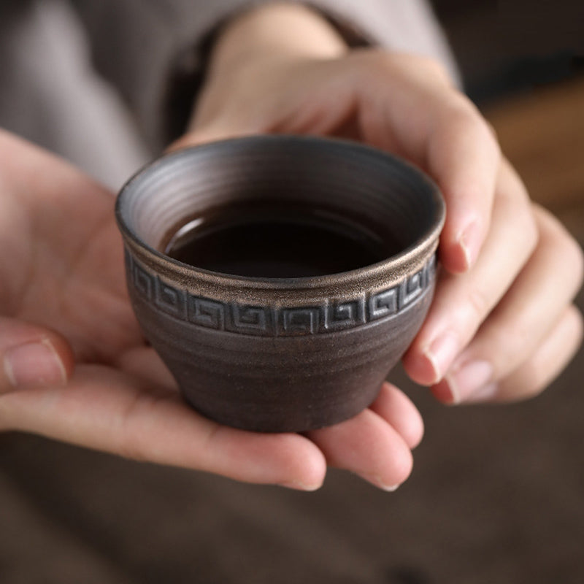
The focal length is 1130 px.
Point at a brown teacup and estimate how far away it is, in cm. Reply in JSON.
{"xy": [279, 273], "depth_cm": 27.1}
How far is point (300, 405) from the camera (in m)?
0.26
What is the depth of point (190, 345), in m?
0.25
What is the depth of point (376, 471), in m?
0.26
